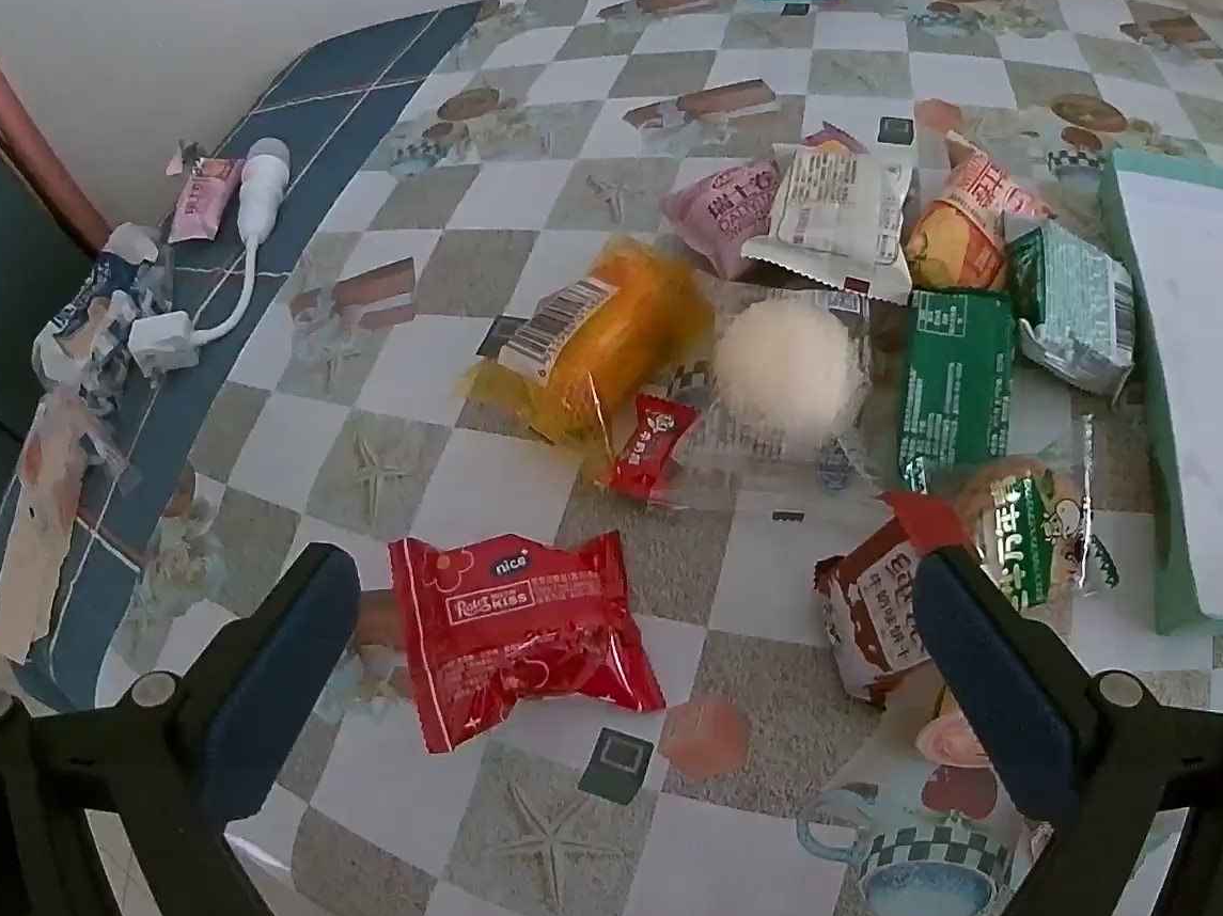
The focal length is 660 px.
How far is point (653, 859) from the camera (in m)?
0.171
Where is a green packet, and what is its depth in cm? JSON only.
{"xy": [956, 388], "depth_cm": 21.3}
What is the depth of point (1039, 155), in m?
0.300
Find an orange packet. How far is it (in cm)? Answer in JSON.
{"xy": [604, 340], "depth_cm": 24.8}
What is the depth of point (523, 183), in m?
0.384
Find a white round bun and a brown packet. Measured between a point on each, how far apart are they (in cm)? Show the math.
White round bun: at (790, 372), depth ≈ 22.3 cm
Brown packet: at (881, 617), depth ≈ 16.6 cm
Gap in the image plane ≈ 7.1 cm
Depth gap = 22.3 - 16.6 = 5.7 cm
Total distance = √(gap in the image plane² + depth gap²) = √(7.1² + 5.7²) = 9.1 cm
